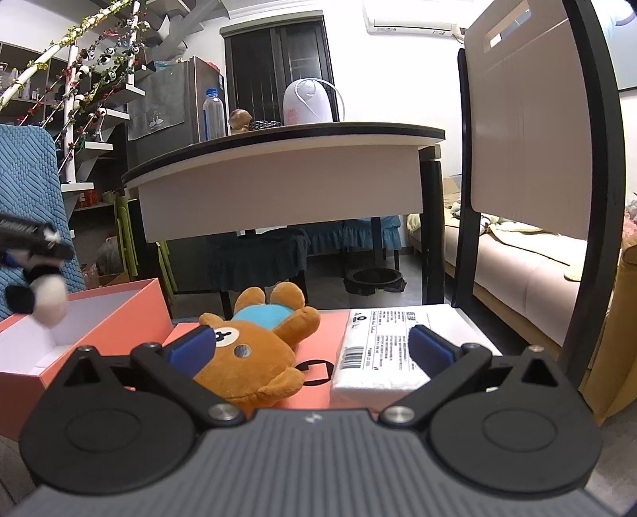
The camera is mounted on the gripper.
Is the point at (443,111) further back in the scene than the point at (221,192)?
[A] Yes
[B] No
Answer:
[A]
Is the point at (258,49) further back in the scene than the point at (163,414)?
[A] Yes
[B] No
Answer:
[A]
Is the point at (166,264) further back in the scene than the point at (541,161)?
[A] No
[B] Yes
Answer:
[B]
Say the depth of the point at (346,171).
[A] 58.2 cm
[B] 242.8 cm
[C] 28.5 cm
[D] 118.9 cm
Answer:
[A]
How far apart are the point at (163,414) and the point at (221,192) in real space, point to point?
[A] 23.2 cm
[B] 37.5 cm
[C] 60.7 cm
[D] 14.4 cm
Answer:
[C]
